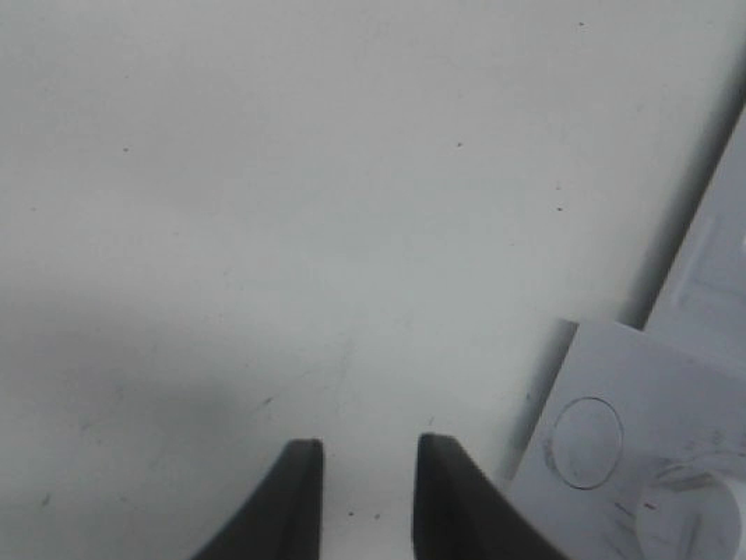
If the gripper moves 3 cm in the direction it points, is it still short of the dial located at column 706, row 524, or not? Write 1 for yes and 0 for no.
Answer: 1
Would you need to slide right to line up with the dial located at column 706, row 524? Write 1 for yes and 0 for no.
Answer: 1
